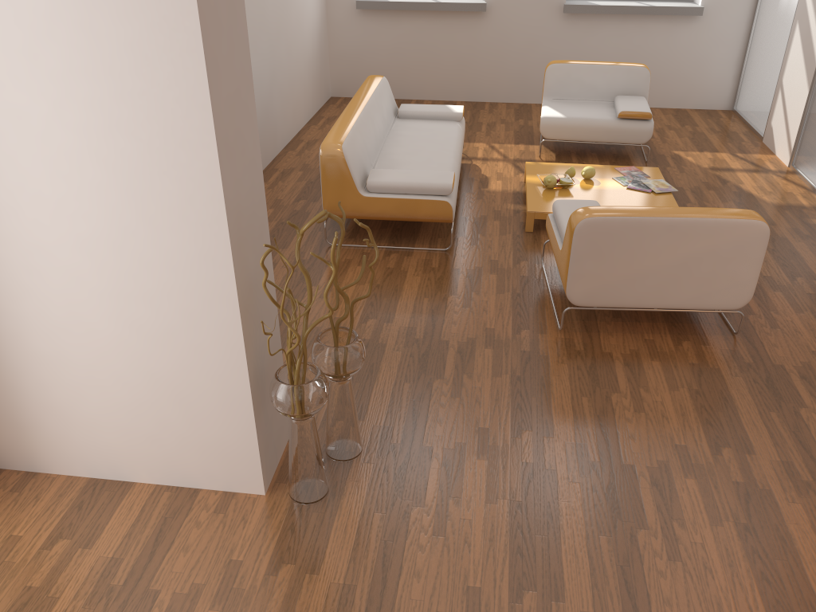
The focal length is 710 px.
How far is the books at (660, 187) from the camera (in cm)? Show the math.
Opposite edges: (638, 180), (677, 190)
Actual size ≈ 28.7 cm
Size in the image = √((677 - 638)² + (190 - 180)²) = 40 px
Depth = focal length · actual size / size in the image = 710 · 28.7 / 40 = 509.4 cm
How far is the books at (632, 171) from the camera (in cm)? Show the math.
Opposite edges: (615, 168), (650, 178)
Actual size ≈ 27.1 cm
Size in the image = √((650 - 615)² + (178 - 168)²) = 36 px
Depth = focal length · actual size / size in the image = 710 · 27.1 / 36 = 534.5 cm
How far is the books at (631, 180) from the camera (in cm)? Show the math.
Opposite edges: (613, 178), (649, 178)
Actual size ≈ 26.4 cm
Size in the image = 649 - 613 = 36 px
Depth = focal length · actual size / size in the image = 710 · 26.4 / 36 = 520.7 cm
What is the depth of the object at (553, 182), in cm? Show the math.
Opposite edges: (540, 181), (573, 179)
Actual size ≈ 23.3 cm
Size in the image = √((573 - 540)² + (181 - 179)²) = 33 px
Depth = focal length · actual size / size in the image = 710 · 23.3 / 33 = 501.3 cm
